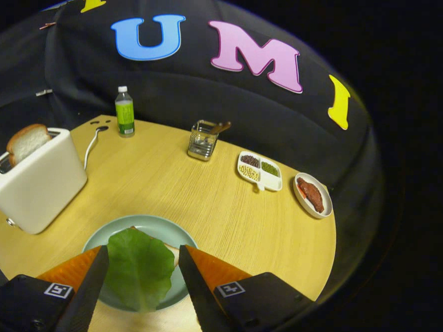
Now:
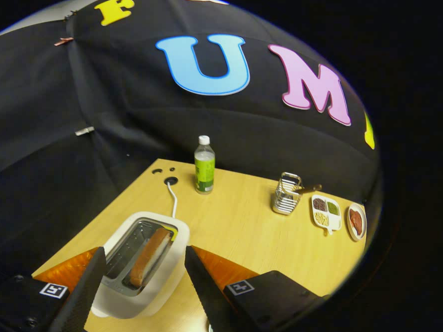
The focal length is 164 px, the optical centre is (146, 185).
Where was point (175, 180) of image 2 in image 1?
[105, 128]
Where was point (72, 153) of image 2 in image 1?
[30, 112]
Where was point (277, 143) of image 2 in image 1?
[206, 100]
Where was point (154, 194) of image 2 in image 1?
[84, 140]
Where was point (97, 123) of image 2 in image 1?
[55, 86]
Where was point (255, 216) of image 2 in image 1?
[166, 157]
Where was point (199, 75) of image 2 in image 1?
[137, 46]
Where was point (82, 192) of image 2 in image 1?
hidden
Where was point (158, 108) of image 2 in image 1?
[103, 72]
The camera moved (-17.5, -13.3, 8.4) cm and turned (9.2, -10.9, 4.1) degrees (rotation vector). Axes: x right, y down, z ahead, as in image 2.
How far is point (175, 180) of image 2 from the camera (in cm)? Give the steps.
Same point in image 1: (105, 128)
Lens distortion: too large to triangulate
Depth by eye ≈ 64.9 cm
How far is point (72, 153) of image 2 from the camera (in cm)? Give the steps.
Same point in image 1: (30, 112)
Lens distortion: too large to triangulate
Depth by eye ≈ 80.5 cm
